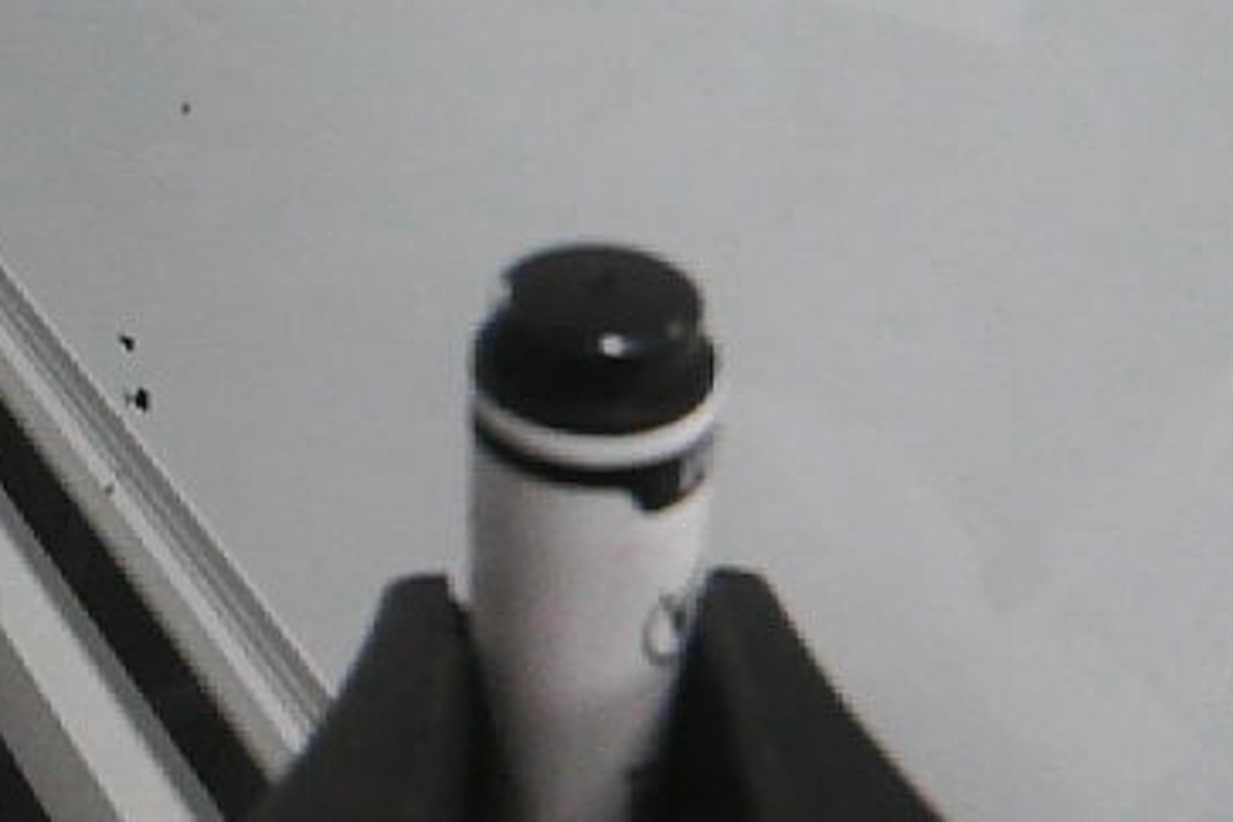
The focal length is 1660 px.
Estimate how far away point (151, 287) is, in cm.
31.9
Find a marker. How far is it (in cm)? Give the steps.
Position in the image: (596, 361)
Edge pixels: (482, 671), (672, 674)
Span in pixels = √((672 - 482)² + (674 - 671)²) = 190 px
Physical span ≈ 1.1 cm
Depth = focal length · physical span / span in pixels = 1660 · 1.1 / 190 = 9.6 cm
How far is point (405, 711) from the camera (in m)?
0.09
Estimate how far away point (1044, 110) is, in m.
0.20
